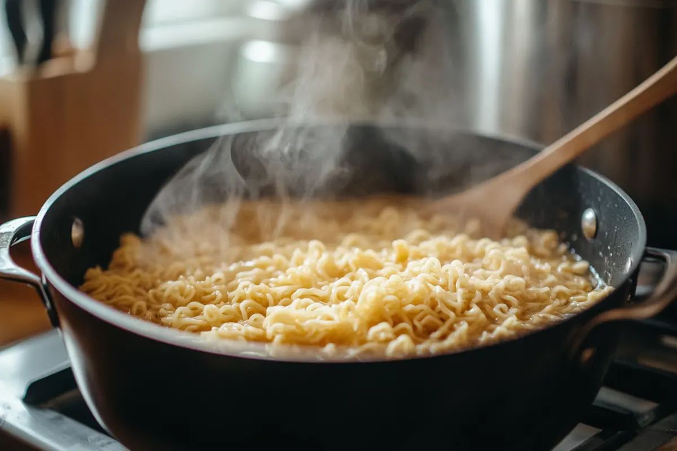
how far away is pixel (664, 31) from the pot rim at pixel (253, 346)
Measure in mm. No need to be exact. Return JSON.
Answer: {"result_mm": 340}
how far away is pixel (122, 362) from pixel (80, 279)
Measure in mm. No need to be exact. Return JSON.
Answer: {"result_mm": 174}
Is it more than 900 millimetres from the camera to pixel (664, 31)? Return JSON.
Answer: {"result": false}
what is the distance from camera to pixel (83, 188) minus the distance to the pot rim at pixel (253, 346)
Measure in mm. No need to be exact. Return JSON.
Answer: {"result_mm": 174}
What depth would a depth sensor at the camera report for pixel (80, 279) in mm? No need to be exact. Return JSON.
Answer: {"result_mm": 629}
